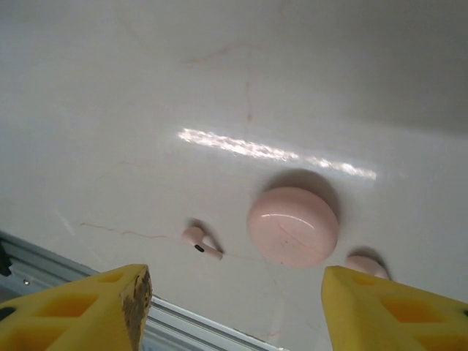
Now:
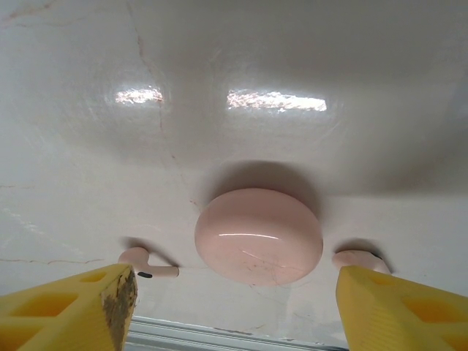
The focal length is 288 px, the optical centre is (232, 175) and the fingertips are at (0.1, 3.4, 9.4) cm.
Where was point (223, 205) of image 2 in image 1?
[272, 195]
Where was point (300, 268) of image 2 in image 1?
[319, 250]
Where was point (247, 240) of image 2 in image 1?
[285, 219]
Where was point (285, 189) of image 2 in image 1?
[318, 195]
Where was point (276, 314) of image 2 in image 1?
[289, 319]
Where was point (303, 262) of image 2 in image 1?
[322, 245]
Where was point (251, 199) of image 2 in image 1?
[293, 192]
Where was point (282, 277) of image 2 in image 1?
[304, 257]
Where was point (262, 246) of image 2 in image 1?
[294, 225]
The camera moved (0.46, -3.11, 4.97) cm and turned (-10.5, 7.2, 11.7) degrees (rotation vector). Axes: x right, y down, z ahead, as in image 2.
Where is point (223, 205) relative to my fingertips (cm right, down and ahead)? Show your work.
In image 1: (272, 195)
Lens distortion: small
With the camera's turn undone = (272, 195) rotated by (10.5, -7.2, -11.7) degrees = (234, 138)
Disparity in y = 138 − 205 = -67 px
Pixels from centre = 138 − 175 = -37 px
Depth = (focal length × move down − pixels from centre × move ahead) ÷ disparity = (288 × (-3.11) − (-37) × 4.97) ÷ (-67) = (-895.68 − (-183.89)) ÷ (-67) = -711.79 ÷ (-67) = 10.6 cm
Right of the camera = (x − centre x) × depth ÷ focal length = (223 − 232) × 10.6 ÷ 288 = -0.3 cm
Down from the camera = (y − centre y) × depth ÷ focal length = (205 − 175) × 10.6 ÷ 288 = 1.1 cm
From the fingertips = (right, down, depth) − fingertips = (-0.3, 1.1, 10.6) − (0.1, 3.4, 9.4) = (-0.4, -2.3, 1.2) cm
Between the fingers? no
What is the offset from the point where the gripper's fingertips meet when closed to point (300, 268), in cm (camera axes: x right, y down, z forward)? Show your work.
In image 1: (319, 250)
Lens distortion: small
With the camera's turn undone = (319, 250) rotated by (10.5, -7.2, -11.7) degrees = (287, 180)
Disparity in y = 180 − 268 = -88 px
Pixels from centre = 180 − 175 = 5 px
Depth = (focal length × move down − pixels from centre × move ahead) ÷ disparity = (288 × (-3.11) − 5 × 4.97) ÷ (-88) = (-895.68 − 24.85) ÷ (-88) = -920.53 ÷ (-88) = 10.5 cm
Right of the camera = (x − centre x) × depth ÷ focal length = (300 − 232) × 10.5 ÷ 288 = 2.5 cm
Down from the camera = (y − centre y) × depth ÷ focal length = (268 − 175) × 10.5 ÷ 288 = 3.4 cm
From the fingertips = (right, down, depth) − fingertips = (2.5, 3.4, 10.5) − (0.1, 3.4, 9.4) = (2.4, 0.0, 1.1) cm
Between the fingers? maybe
